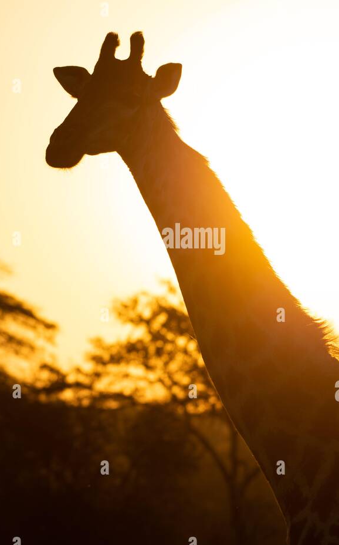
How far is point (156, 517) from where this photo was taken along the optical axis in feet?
124

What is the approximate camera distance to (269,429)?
593cm

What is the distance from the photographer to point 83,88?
295 inches

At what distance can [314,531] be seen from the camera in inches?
216

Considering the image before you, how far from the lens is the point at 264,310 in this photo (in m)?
6.10

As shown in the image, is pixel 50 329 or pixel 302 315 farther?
pixel 50 329

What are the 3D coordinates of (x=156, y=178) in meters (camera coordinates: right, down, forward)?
(-0.10, -0.69, 6.86)

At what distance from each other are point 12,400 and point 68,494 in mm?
4351

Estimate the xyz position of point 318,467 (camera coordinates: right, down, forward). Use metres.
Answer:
(0.91, 1.18, 5.65)

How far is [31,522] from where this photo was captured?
36.4 metres

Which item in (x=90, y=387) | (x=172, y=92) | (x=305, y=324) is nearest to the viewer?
(x=305, y=324)

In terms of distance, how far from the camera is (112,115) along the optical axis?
7.20 metres

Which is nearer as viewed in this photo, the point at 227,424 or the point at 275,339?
the point at 275,339

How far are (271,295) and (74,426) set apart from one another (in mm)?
31887

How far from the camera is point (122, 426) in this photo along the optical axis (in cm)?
3785

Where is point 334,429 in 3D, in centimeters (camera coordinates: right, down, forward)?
(101, 96, 570)

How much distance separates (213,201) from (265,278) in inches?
27.2

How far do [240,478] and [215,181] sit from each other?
32122 millimetres

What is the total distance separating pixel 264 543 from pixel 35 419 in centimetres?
1016

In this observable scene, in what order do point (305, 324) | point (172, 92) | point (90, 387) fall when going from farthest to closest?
point (90, 387), point (172, 92), point (305, 324)

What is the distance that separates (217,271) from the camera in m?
6.38

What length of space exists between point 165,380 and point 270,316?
1187 inches

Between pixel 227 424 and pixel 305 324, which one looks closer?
pixel 305 324
